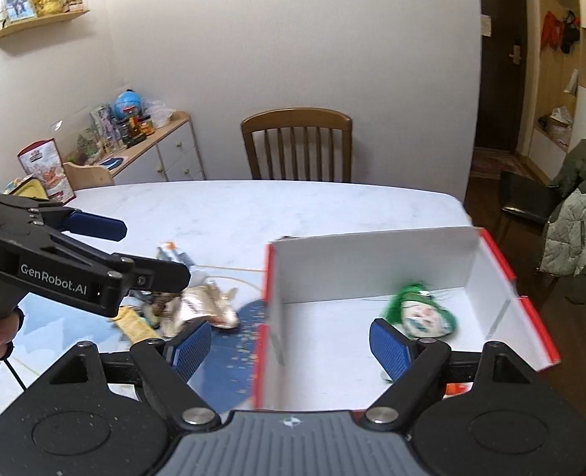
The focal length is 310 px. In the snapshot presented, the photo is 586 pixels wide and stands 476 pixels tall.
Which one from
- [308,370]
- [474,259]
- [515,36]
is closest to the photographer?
[308,370]

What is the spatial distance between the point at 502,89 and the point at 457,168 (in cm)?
183.8

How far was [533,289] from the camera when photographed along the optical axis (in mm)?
1254

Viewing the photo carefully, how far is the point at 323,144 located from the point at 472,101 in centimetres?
68.2

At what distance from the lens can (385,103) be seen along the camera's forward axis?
1172 millimetres

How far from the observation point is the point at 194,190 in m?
0.747

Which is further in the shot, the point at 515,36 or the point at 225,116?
the point at 515,36

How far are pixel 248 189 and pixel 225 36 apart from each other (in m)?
0.850

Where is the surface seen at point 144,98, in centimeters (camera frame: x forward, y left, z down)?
(130.9, 72.9, -69.5)

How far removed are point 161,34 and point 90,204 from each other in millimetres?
887

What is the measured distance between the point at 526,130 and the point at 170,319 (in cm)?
323.5

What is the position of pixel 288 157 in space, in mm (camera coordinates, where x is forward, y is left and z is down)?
(1313, 20, -346)

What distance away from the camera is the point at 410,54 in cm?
102.0

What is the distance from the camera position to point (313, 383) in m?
0.330

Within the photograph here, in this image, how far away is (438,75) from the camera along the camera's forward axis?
3.418ft

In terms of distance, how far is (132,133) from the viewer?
3.788 feet

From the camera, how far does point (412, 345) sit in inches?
3.71

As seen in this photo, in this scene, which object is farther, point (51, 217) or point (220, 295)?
point (220, 295)

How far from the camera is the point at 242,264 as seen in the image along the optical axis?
0.512m

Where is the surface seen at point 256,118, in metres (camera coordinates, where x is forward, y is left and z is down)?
(1.184, 0.145, -0.478)

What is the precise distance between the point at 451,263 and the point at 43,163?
1093 mm

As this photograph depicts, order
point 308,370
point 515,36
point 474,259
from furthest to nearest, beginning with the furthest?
point 515,36 > point 474,259 > point 308,370
